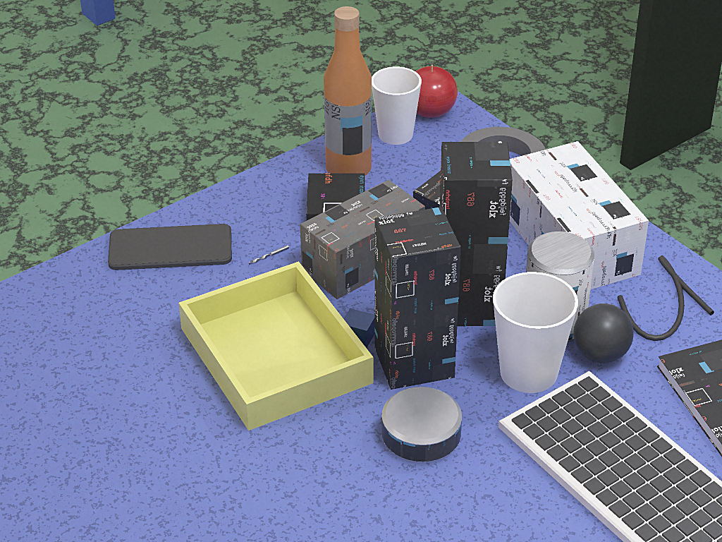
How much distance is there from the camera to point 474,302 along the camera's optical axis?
1.799 metres

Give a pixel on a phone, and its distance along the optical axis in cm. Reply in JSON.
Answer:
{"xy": [170, 246], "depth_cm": 192.3}

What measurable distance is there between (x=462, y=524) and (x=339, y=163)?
1.942 feet

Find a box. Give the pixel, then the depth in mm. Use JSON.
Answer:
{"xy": [416, 297], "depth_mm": 1665}

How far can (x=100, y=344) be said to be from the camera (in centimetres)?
180.3

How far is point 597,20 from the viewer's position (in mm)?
3869

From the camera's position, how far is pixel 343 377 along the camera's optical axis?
1.723 metres

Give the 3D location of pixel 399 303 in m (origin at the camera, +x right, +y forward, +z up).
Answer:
(0.041, 1.665, -0.035)

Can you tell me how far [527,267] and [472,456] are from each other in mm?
233

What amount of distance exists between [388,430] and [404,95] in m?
0.546

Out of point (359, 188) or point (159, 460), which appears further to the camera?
point (359, 188)

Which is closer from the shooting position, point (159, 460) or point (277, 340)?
point (159, 460)

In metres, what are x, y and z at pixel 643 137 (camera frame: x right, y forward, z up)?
(0.602, 3.364, 0.285)

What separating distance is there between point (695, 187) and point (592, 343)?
170.5 centimetres

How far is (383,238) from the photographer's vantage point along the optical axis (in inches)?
64.81

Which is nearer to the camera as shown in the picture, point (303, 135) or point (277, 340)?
point (277, 340)

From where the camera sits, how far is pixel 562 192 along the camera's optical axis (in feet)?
6.156

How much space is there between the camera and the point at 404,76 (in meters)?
2.083

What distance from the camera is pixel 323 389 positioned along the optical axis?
5.644 ft
